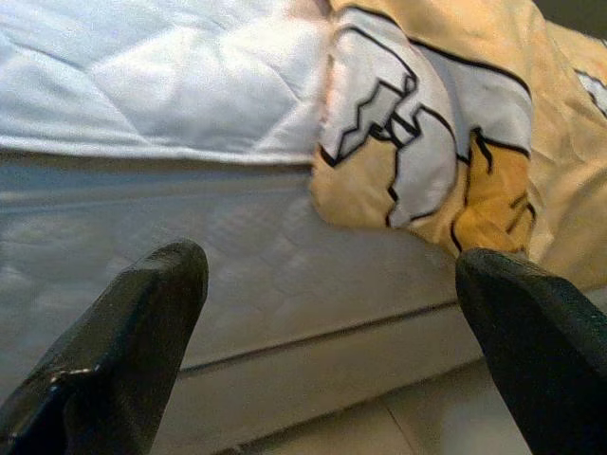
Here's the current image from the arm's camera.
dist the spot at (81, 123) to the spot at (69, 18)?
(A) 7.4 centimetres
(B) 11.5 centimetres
(A)
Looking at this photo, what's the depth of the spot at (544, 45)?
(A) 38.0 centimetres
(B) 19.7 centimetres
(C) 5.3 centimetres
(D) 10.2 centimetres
(A)
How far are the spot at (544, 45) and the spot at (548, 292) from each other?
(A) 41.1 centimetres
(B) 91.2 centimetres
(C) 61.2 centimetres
(A)
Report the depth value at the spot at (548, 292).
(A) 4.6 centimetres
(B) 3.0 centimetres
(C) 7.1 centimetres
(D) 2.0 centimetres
(C)
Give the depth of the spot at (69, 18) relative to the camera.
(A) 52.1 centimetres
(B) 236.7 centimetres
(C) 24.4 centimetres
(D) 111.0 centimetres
(C)
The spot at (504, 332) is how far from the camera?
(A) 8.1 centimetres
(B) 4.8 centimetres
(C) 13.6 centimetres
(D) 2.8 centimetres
(A)
